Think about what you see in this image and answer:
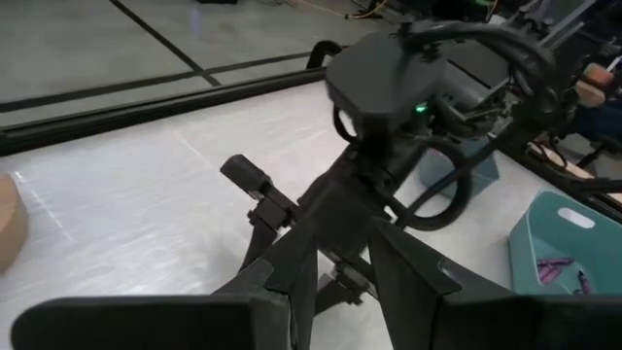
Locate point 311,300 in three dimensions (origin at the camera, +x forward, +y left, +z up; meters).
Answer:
(0.087, 0.001, -0.034)

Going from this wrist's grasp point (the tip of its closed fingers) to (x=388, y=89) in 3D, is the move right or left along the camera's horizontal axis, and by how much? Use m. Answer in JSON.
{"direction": "right", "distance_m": 0.027}

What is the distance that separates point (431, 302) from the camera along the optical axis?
6.1 cm

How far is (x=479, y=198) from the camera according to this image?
0.522m

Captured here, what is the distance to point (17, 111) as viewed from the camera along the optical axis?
133.9cm

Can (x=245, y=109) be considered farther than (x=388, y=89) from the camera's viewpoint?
Yes

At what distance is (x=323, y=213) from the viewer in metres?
0.196

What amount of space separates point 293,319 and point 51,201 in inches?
12.85

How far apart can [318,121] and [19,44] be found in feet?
6.767

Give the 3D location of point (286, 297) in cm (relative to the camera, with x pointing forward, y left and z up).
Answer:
(5.9, 0.5, -2.2)

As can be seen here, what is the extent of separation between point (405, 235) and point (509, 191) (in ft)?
1.915

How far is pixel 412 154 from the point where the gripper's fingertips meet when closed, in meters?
0.108

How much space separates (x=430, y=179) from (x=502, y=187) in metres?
0.188

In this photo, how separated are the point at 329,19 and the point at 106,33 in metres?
2.208

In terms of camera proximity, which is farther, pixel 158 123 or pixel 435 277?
pixel 158 123

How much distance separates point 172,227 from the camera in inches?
11.99

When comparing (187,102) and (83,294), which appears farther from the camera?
(187,102)

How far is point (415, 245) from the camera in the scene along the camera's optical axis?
0.082 metres

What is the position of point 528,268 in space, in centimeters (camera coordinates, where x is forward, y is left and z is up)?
(36.7, -25.2, -10.7)

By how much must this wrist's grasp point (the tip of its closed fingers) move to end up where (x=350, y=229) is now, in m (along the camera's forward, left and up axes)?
(0.084, -0.012, -0.013)

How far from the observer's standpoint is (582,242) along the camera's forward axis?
1.468 feet

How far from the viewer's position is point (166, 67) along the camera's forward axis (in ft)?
6.254

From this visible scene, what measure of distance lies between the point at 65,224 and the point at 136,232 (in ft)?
0.192

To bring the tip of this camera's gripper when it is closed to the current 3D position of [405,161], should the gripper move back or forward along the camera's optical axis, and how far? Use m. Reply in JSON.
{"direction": "forward", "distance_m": 0.089}

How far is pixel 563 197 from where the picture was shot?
43.7 centimetres

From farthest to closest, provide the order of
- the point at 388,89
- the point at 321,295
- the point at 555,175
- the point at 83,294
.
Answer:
the point at 555,175 → the point at 83,294 → the point at 321,295 → the point at 388,89

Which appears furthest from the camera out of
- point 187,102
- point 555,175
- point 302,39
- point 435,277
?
point 302,39
